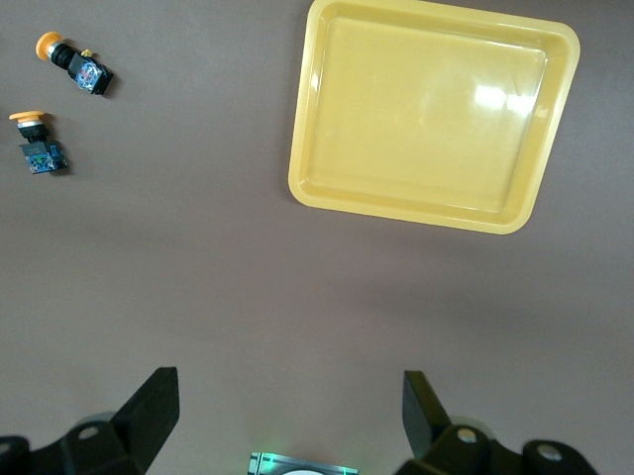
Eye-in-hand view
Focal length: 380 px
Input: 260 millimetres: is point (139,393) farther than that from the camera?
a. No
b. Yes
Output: a
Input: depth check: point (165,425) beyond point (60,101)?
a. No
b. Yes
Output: a
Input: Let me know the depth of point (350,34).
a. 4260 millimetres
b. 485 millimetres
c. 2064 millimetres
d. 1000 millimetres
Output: b
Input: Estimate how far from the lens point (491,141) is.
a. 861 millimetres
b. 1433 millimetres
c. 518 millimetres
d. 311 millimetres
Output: c
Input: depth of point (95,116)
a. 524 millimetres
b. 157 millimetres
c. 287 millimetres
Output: a
